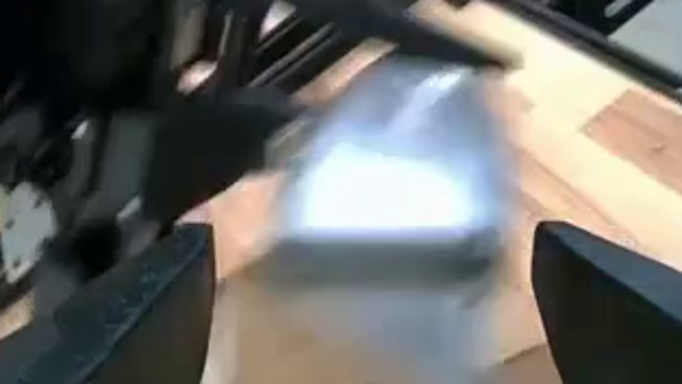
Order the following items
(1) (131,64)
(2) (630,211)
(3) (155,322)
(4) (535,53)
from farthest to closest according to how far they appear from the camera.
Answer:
(4) (535,53) → (2) (630,211) → (1) (131,64) → (3) (155,322)

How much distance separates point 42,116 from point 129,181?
2.5cm

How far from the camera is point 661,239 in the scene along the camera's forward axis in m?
0.388

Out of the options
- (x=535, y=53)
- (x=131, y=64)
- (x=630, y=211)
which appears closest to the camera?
(x=131, y=64)

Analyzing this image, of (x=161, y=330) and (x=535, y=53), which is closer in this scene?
(x=161, y=330)

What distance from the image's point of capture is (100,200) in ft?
0.551

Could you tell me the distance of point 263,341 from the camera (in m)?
0.265

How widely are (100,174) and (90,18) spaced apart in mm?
37

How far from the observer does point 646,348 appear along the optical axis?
3.15 inches

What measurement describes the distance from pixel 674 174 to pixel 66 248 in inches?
13.74

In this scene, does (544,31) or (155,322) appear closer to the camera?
(155,322)

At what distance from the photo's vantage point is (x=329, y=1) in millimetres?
152

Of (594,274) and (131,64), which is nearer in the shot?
(594,274)

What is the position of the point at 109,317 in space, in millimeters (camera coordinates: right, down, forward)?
(-24, 13, 73)

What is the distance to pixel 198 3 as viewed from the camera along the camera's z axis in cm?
16.5

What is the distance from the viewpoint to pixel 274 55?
62.6 centimetres

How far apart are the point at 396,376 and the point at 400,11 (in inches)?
5.10

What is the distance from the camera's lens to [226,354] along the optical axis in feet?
0.883

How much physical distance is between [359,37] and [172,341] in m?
0.091

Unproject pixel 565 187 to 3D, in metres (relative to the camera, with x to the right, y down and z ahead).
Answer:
(0.136, -0.003, 0.433)

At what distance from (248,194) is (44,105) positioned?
36.6cm

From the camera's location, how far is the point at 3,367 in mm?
62

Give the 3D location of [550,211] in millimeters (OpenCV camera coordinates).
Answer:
(125, 11, 428)
